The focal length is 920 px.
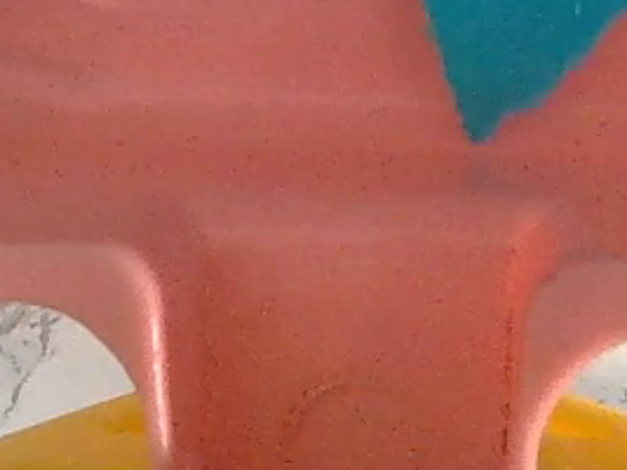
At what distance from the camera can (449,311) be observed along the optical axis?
67 millimetres

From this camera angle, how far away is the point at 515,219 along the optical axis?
0.067 metres

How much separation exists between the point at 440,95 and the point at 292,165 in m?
0.015

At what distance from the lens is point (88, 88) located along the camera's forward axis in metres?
0.086

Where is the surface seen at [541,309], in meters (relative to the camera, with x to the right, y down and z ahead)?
(0.015, 0.005, 0.062)

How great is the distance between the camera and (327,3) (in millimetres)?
83

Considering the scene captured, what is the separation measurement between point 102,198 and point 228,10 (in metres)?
0.023

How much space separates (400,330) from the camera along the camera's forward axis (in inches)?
2.66

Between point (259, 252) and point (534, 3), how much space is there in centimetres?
3.4

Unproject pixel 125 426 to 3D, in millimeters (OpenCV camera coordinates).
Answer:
(-17, 17, 87)

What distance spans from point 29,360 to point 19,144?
6.7 centimetres

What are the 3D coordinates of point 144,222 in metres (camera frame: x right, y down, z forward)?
(-0.013, -0.001, 0.070)

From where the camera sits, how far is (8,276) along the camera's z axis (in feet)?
0.212

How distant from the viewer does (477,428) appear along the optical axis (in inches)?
2.70

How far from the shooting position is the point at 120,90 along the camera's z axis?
0.086 metres

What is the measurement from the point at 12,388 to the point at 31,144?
7.3 centimetres

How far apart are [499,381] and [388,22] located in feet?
0.112

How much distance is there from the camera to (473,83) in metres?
0.082
